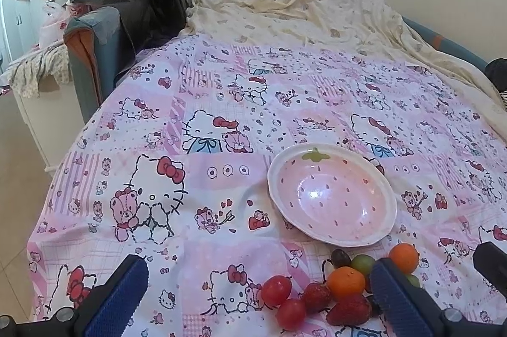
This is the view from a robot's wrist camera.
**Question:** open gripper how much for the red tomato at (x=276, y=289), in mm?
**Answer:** approximately 35 mm

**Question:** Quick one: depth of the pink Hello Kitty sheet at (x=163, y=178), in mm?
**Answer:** approximately 332 mm

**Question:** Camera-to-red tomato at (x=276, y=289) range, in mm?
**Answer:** approximately 245 mm

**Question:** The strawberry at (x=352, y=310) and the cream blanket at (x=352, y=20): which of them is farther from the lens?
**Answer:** the cream blanket

